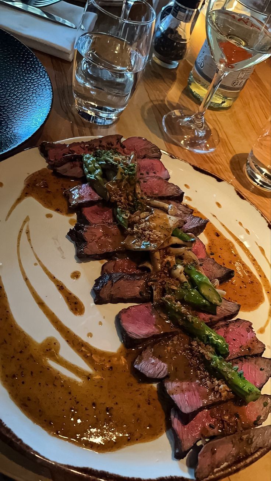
which one is more distant the rare steak slice at (182,373) or the water in glass at (104,75)
1: the water in glass
2: the rare steak slice
1
Tell me how far into the scene the wine glass base at (190,132) sits, measured from the camera.
1: 39 cm
2: 57 cm
2
Nearer to camera: point (189,249), or the bottle label at (210,70)?
1: the bottle label at (210,70)
2: point (189,249)
2
